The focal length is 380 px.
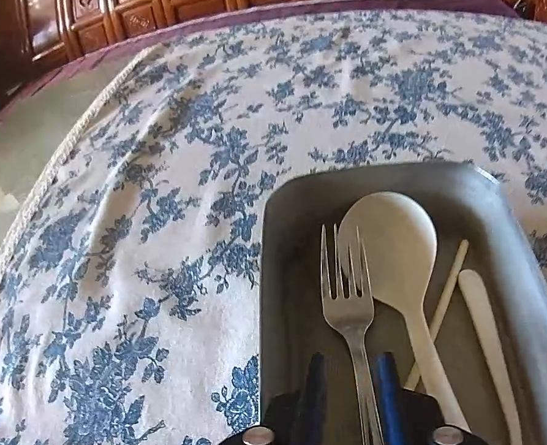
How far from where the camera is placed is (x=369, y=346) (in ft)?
0.590

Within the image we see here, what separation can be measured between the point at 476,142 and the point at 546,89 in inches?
6.53

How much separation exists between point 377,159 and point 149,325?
202mm

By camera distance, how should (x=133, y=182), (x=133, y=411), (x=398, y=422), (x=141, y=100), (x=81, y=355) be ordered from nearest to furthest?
(x=398, y=422)
(x=133, y=411)
(x=81, y=355)
(x=133, y=182)
(x=141, y=100)

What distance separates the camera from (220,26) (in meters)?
1.022

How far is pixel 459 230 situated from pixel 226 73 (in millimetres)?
357

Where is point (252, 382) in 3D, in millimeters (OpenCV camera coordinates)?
(-13, 81, 181)

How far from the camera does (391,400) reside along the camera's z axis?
0.277 ft

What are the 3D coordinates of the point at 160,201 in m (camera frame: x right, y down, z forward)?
(-0.094, -0.018, 0.301)

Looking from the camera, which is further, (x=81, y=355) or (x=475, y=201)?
(x=81, y=355)

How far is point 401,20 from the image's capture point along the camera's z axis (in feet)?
1.663

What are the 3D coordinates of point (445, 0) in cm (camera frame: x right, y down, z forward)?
(46.8, -69.5, 91.6)

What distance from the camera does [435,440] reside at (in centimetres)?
6.6

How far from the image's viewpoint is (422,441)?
0.226 ft

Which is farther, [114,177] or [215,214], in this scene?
[114,177]

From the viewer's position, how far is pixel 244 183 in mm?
291

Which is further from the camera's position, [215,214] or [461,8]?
[461,8]

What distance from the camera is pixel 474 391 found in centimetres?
15.0

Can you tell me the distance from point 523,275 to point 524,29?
1.815 feet

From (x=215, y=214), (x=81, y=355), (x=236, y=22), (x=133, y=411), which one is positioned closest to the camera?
(x=133, y=411)

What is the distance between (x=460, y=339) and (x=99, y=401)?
0.212m

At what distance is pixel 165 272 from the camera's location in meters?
0.248

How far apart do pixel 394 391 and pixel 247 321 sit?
0.129 meters
